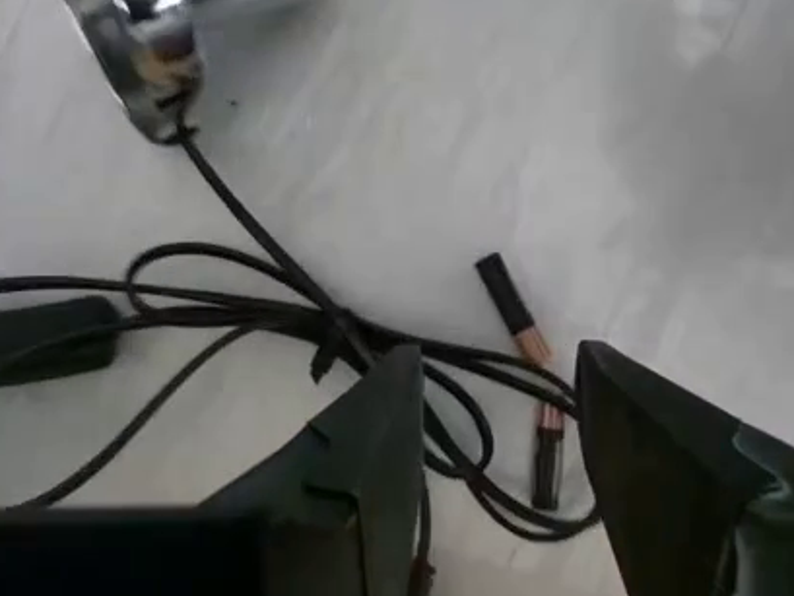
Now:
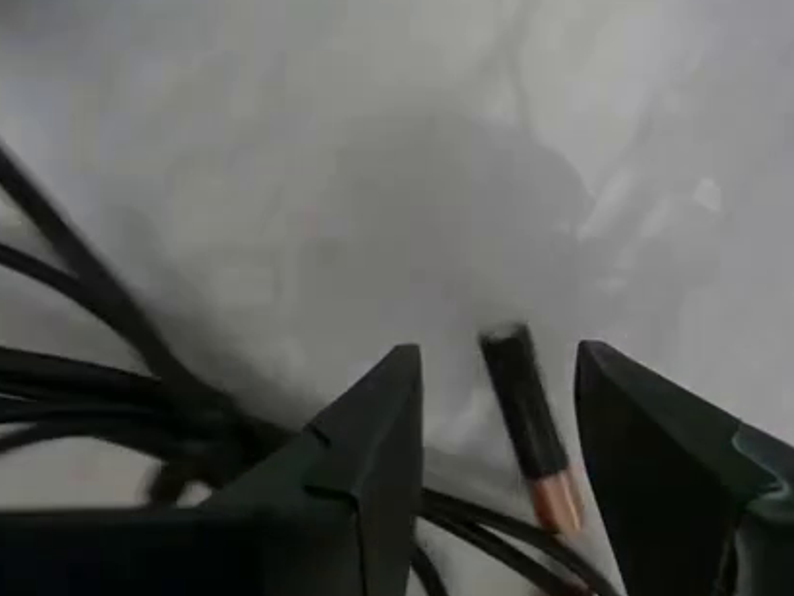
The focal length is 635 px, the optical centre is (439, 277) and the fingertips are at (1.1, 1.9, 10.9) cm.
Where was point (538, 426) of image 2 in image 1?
[514, 301]
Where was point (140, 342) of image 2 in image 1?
[304, 291]
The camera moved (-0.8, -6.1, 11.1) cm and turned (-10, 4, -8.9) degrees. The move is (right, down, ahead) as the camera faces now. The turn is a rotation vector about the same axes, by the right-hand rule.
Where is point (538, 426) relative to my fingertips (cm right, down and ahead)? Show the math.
Same point in image 1: (514, 301)
Lens distortion: small
Corrected for the turn = (514, 301) rotated by (10, -4, 8.9) degrees = (474, 198)
Shift in y = 198 - 426 = -228 px
Pixels from centre = 198 - 277 = -79 px
Depth = (focal length * move down - pixels from centre * move ahead) / shift = (635 * (-6.1) - (-79) * 11.1) / (-228) = (-3873.5 - (-876.9)) / (-228) = -2996.6 / (-228) = 13.1 cm
Right of the camera = (x - centre x) * depth / focal length = (538 - 439) * 13.1 / 635 = 2.0 cm
Down from the camera = (y - centre y) * depth / focal length = (426 - 277) * 13.1 / 635 = 3.1 cm
From the fingertips = (right, down, depth) - fingertips = (2.0, 3.1, 13.1) - (1.1, 1.9, 10.9) = (0.9, 1.2, 2.2) cm
Between the fingers? no
